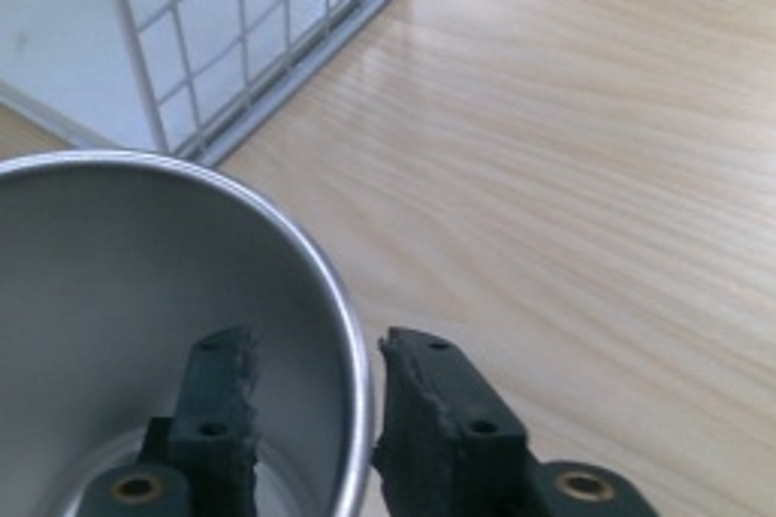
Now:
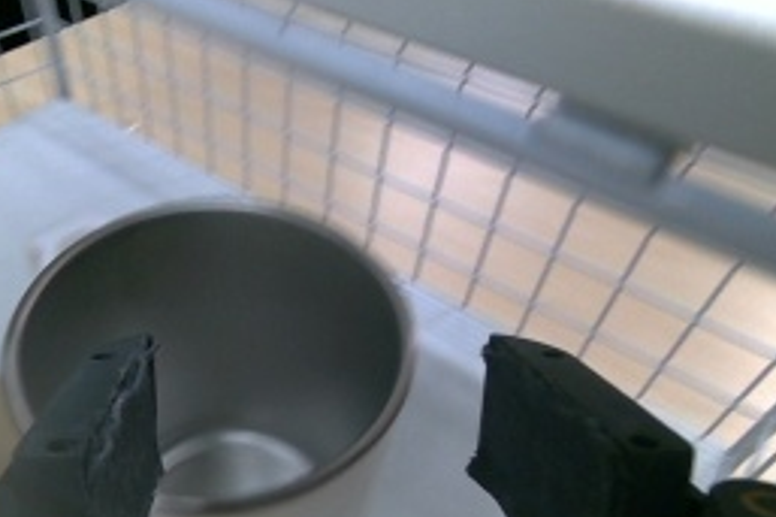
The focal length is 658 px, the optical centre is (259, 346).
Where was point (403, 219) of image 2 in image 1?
out of view
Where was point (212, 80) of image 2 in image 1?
out of view
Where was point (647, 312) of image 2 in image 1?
out of view
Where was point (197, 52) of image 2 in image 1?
out of view
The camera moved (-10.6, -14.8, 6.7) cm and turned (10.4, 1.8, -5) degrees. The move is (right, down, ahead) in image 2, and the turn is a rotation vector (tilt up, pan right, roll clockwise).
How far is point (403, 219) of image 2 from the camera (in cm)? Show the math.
In image 1: out of view, so can't triangulate
Depth by eye ≈ 34.5 cm
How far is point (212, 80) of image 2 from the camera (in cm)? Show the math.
In image 1: out of view, so can't triangulate
Depth by eye ≈ 44.1 cm
